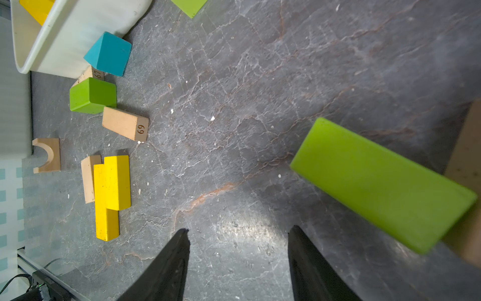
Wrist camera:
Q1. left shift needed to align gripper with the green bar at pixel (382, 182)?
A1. No

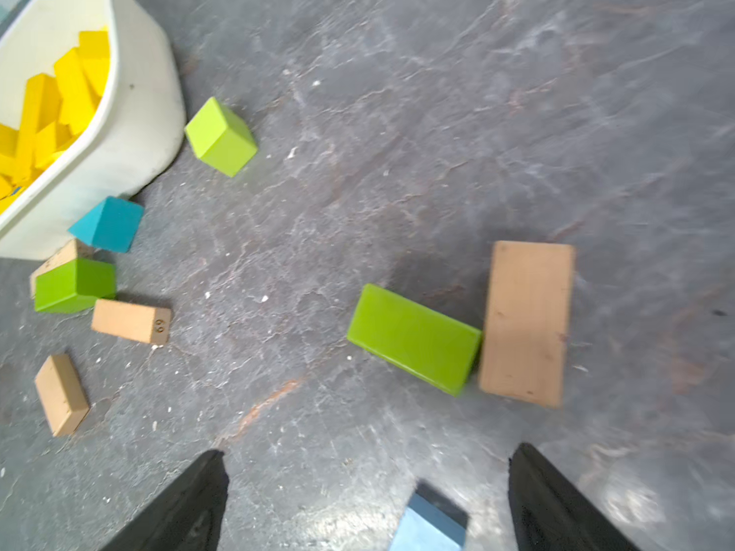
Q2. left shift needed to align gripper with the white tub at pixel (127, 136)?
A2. Yes

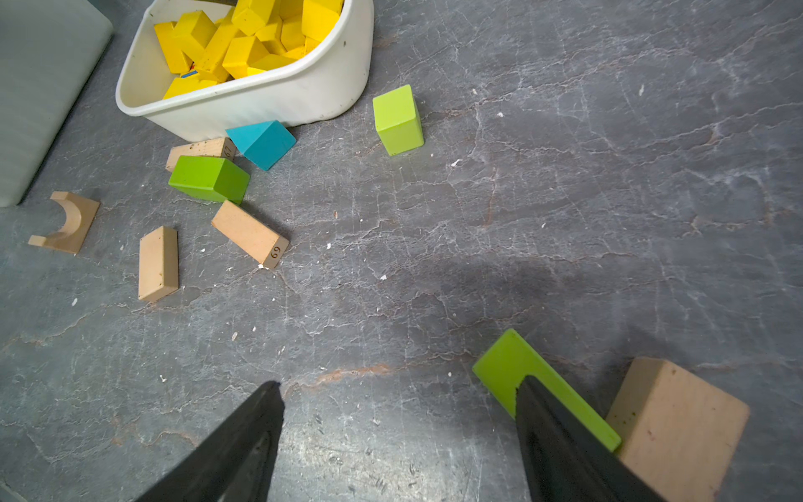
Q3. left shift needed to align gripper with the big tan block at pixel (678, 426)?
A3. No

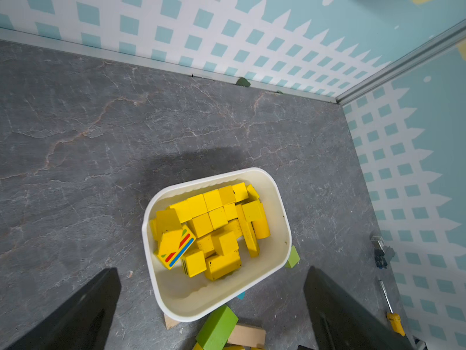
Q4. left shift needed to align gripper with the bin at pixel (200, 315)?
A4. Yes

